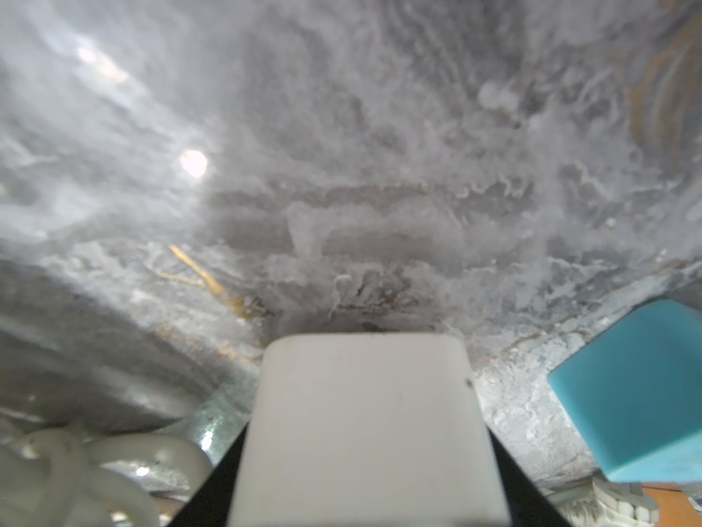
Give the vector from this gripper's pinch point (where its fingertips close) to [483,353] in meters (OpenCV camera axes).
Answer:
(0.039, -0.018, 0.001)

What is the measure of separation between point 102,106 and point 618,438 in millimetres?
145

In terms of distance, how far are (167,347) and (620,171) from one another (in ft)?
0.37

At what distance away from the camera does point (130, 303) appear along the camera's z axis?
0.07 metres

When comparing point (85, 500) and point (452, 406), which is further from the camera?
point (85, 500)

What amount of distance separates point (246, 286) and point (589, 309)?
0.10 meters

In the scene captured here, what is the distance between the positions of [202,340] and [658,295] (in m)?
0.14

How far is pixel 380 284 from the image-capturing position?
0.07 metres

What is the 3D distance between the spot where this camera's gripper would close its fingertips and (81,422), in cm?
9.0

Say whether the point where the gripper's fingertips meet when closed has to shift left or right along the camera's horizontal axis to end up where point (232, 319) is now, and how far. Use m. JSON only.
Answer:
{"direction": "left", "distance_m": 0.035}

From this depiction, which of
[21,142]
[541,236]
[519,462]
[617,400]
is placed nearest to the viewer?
[21,142]

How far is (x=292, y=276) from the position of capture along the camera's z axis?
0.07 meters

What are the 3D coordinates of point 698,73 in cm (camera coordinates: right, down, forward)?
(6.2, -3.1, 4.7)

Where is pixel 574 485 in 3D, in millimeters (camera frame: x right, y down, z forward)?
(181, 167, 234)

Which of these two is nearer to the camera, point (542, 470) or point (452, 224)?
point (452, 224)

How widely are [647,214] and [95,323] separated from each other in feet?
0.43

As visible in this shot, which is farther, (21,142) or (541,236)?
(541,236)

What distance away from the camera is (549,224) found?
0.07 metres

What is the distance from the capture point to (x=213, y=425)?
0.358ft

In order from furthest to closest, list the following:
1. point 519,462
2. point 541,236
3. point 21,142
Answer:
point 519,462 → point 541,236 → point 21,142

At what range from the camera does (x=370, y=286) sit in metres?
0.07

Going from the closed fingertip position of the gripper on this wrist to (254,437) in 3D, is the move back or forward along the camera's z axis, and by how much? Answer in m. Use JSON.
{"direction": "back", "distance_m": 0.036}

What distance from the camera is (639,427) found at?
8.4 cm

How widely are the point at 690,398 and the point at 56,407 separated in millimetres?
179

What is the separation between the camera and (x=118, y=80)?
0.04m

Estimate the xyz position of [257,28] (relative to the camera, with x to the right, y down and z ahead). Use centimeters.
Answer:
(-1.3, -3.0, 4.0)

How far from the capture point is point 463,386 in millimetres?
66
